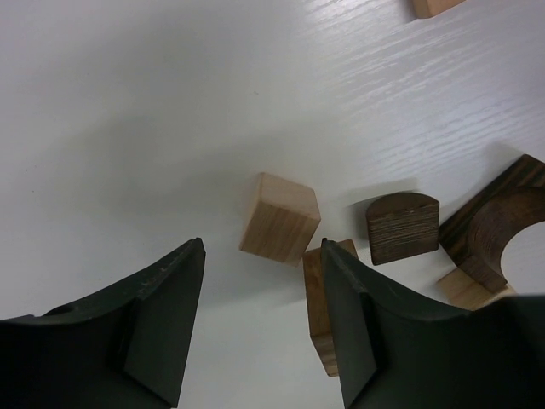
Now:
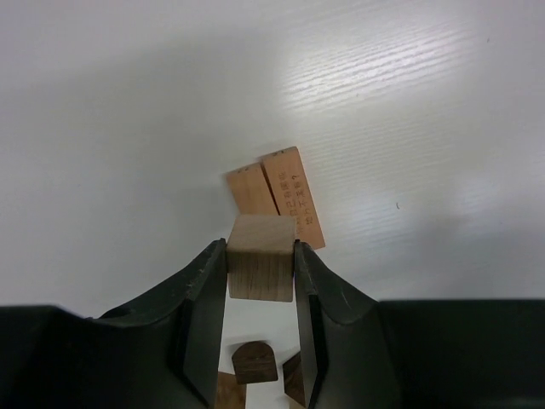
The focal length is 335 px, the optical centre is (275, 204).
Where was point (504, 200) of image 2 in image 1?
out of view
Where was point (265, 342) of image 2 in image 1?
[415, 191]
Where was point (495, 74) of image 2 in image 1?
out of view
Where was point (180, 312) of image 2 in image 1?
on the gripper
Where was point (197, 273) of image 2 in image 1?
on the gripper
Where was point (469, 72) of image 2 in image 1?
out of view
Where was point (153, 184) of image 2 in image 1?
out of view
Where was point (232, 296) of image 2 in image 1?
moved
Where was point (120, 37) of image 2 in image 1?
out of view
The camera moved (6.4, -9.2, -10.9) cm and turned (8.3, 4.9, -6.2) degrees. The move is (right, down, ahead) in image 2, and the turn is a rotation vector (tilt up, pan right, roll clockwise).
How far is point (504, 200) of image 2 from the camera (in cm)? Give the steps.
Match in image 1: out of view, so can't triangulate
Depth ≈ 24.9 cm
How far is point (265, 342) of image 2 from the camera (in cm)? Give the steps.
Match in image 1: (415, 191)
Lens distortion: small
With the camera's turn undone = (415, 191) rotated by (-8.3, -4.9, 6.2) degrees = (381, 253)
Shift in x = 381 − 265 = 116 px
Pixels from centre = 381 − 275 = 106 px
Depth = (focal length × move right − pixels from centre × move ahead) ÷ shift = (335 × 6.4 − 106 × (-10.9)) ÷ 116 = (2144 − (-1155.4)) ÷ 116 = 3299.4 ÷ 116 = 28.4 cm
